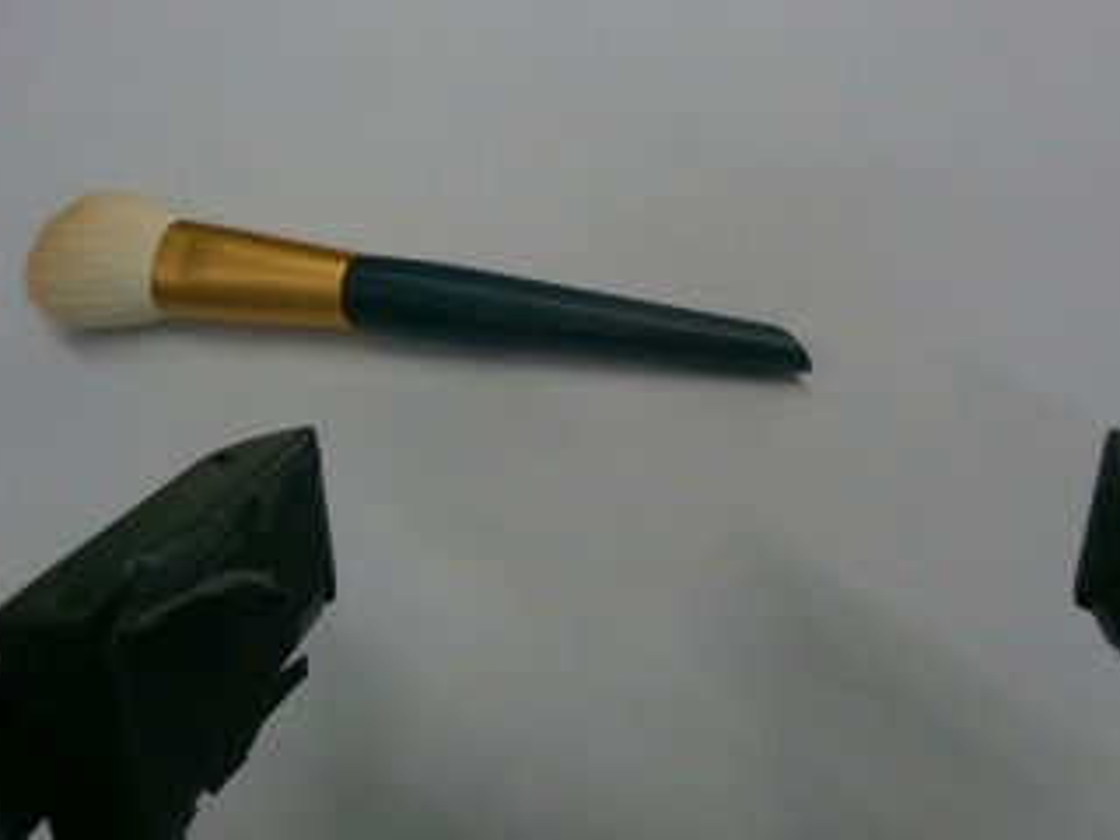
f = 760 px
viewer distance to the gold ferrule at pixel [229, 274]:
17 centimetres
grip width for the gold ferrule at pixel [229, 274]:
2 centimetres
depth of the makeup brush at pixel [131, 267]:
17 centimetres
